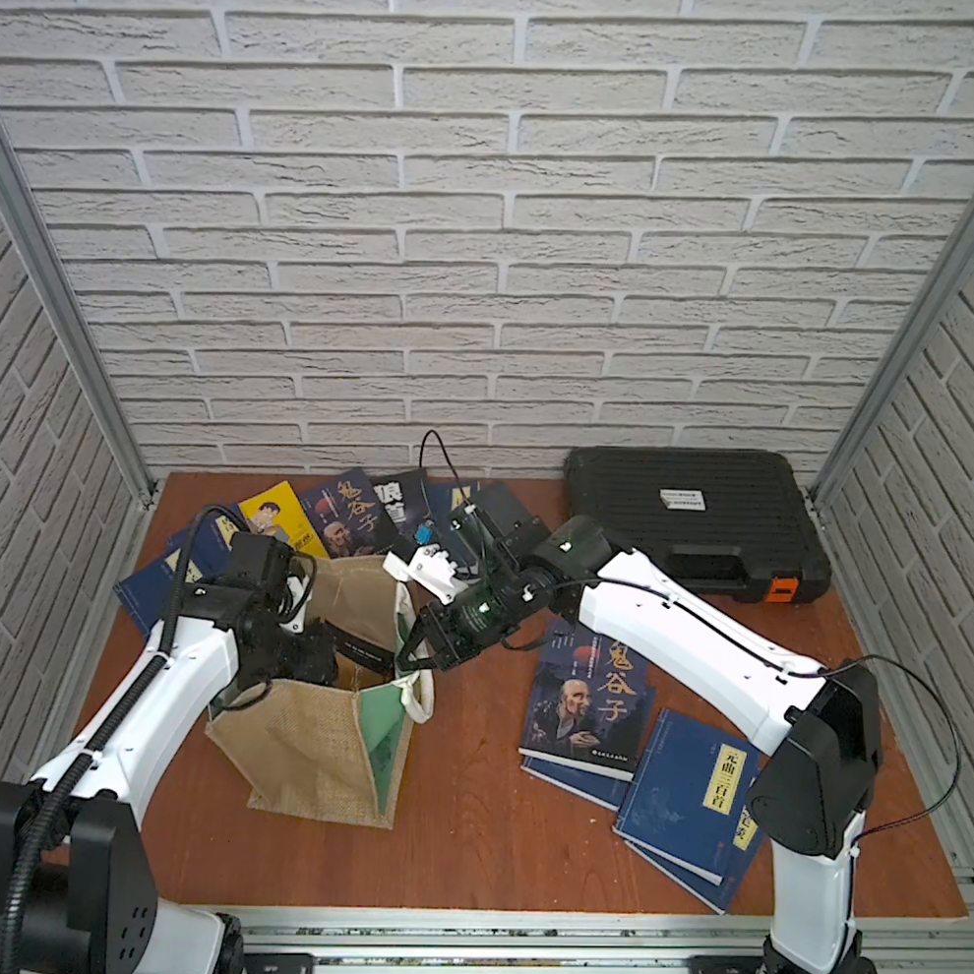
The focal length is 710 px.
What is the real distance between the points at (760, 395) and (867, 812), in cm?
75.0
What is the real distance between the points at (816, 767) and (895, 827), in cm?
14.1
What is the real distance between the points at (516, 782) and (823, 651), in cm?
49.8
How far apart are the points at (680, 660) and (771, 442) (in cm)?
80.2
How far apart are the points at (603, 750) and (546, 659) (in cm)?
14.8
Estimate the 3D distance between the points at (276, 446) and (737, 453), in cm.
77.8
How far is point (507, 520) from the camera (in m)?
0.643
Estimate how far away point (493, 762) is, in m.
0.922
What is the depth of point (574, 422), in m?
1.171
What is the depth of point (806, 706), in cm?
48.9
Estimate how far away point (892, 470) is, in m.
1.089
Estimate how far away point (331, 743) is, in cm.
76.6
